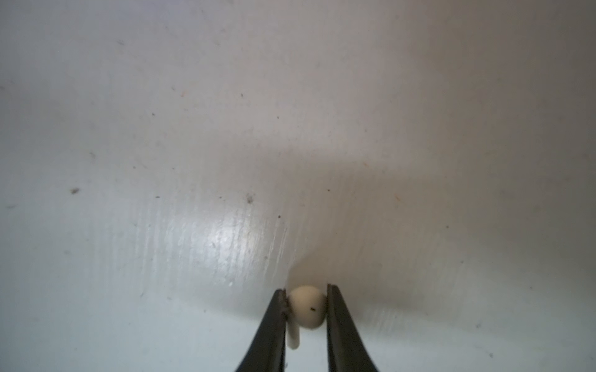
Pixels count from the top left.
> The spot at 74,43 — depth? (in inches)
Looks like 3.3 inches.
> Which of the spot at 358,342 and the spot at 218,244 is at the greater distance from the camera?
Probably the spot at 218,244.
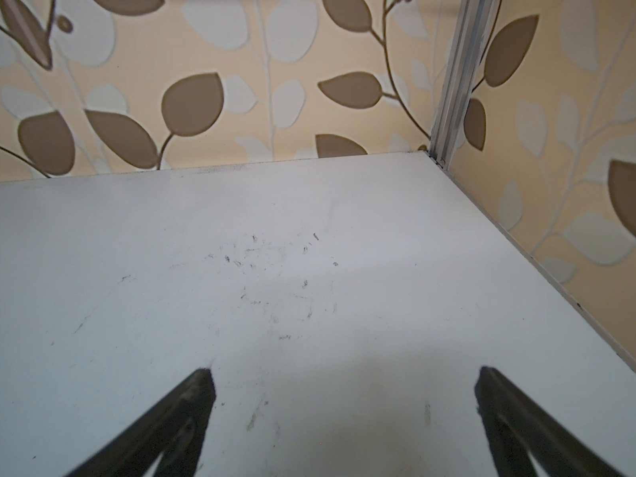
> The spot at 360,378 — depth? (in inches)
Looks like 7.9 inches.
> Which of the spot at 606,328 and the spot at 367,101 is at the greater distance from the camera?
Probably the spot at 367,101.
